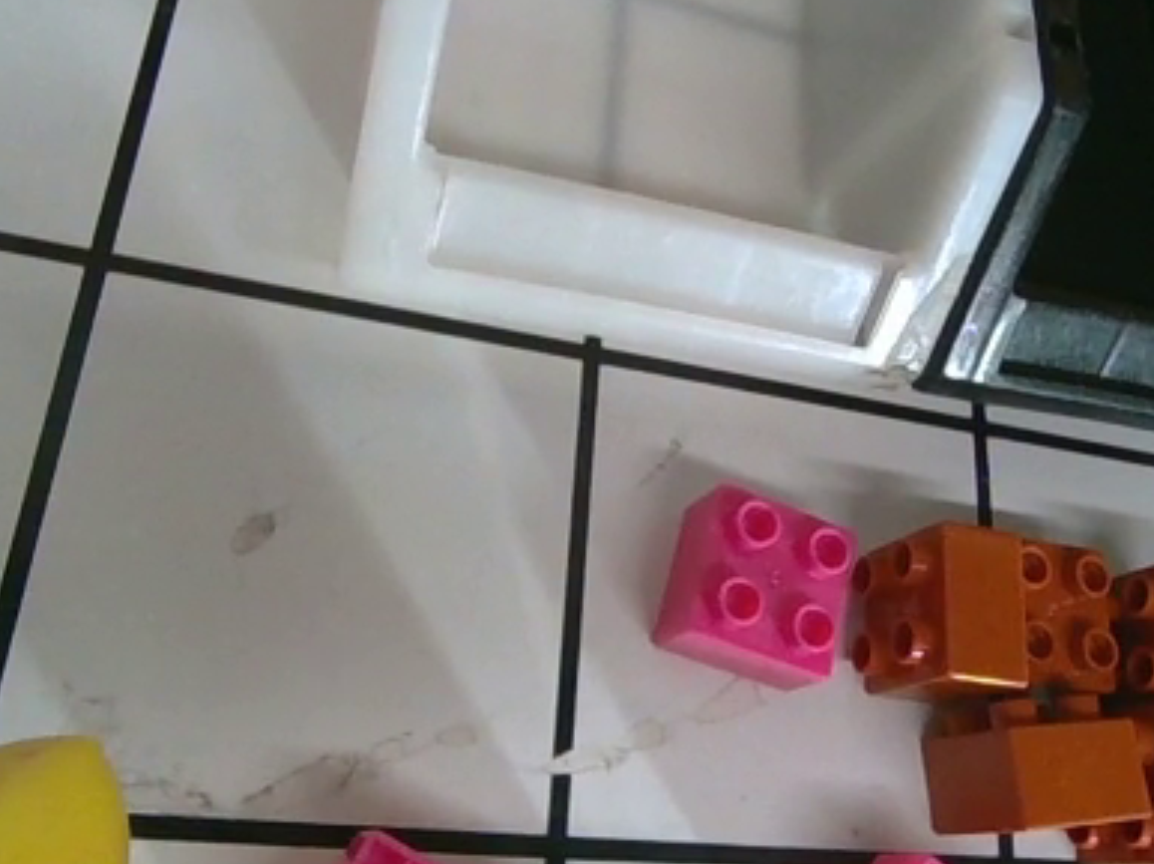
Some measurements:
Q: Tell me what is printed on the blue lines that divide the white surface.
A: The lines dividing the white surface are black, not blue, and nothing appears to be printed on them.
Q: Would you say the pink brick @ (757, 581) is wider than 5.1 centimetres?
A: No
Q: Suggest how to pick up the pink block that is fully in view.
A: Close the gripper on two opposite flat sides, taking care not to bump the neighbouring blocks.
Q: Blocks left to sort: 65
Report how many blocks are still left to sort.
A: 65 blocks
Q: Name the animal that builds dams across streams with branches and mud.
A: The beaver
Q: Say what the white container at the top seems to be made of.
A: It seems to be made of slightly translucent plastic.
